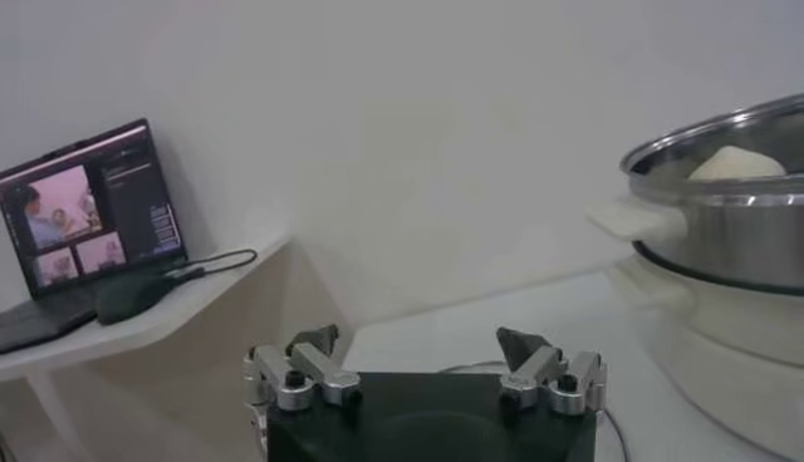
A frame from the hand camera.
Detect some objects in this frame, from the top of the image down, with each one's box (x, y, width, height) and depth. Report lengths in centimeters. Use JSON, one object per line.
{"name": "black laptop", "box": [0, 119, 186, 234], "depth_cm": 73.1}
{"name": "black computer mouse", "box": [95, 272, 88, 53], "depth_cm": 47.3}

